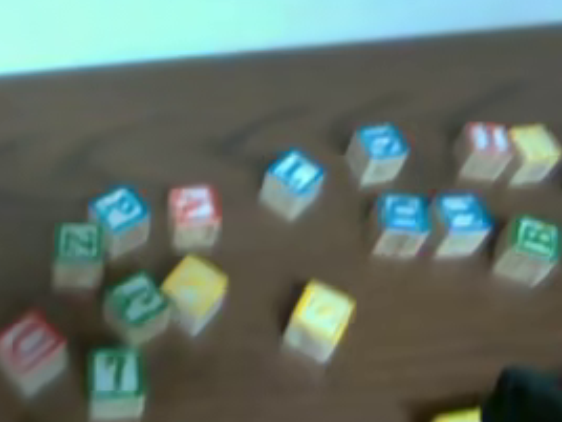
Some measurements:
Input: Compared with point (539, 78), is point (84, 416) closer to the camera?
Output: Yes
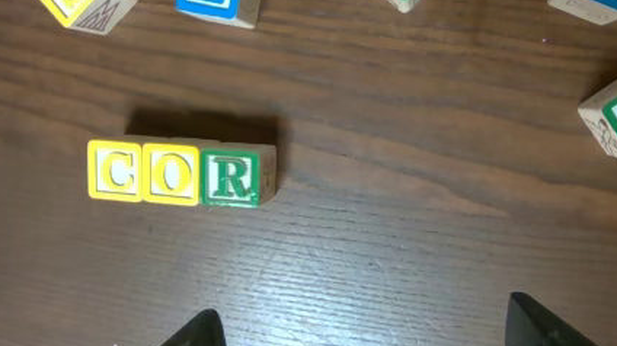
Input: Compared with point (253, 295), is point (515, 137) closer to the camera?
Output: Yes
